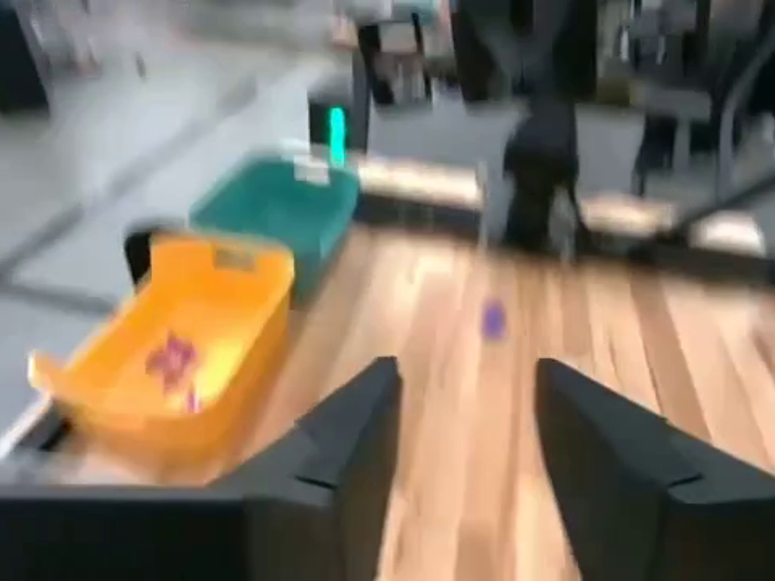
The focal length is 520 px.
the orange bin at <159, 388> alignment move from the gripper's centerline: left 0.243 m, then down 0.175 m
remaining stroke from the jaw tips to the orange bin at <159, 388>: 0.299 m
